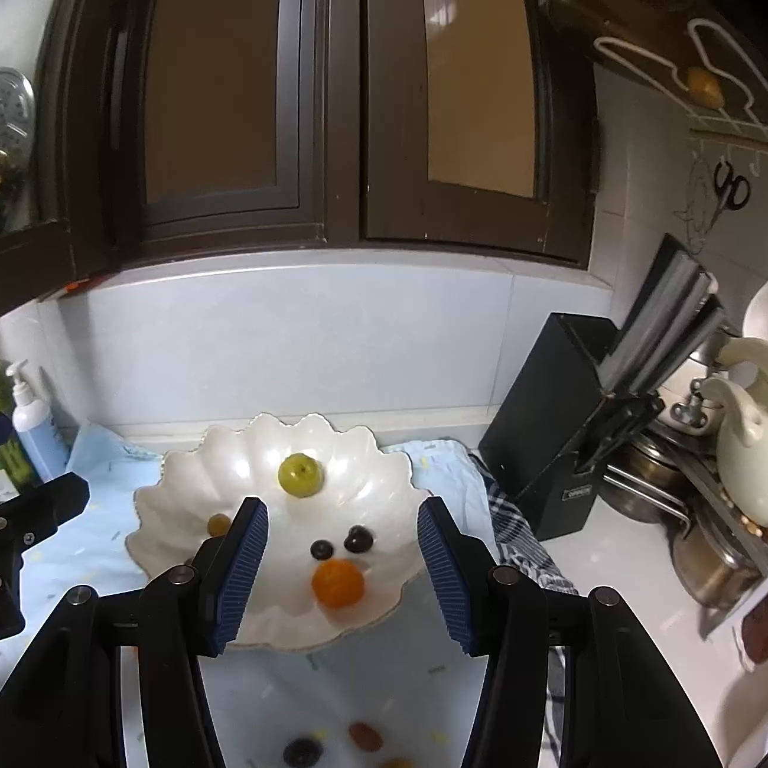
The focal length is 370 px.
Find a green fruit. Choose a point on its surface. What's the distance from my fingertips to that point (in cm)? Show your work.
Where the fingertips would meet: at (345, 506), depth ≈ 12.9 cm
Green fruit: at (299, 473), depth ≈ 38.6 cm
Forward = object depth − fingertip depth = 38.6 − 12.9 = 25.7 cm
Right of the fingertips ≈ -4.7 cm
Down from the fingertips ≈ 3.6 cm
Distance = √(forward² + right² + down²) = √(25.7² + (-4.7)² + 3.6²) = 26.4 cm
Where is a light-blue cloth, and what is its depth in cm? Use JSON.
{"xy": [397, 676], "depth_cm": 23.1}
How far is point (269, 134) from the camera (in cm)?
39.3
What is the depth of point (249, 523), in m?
0.102
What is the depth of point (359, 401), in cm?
45.3
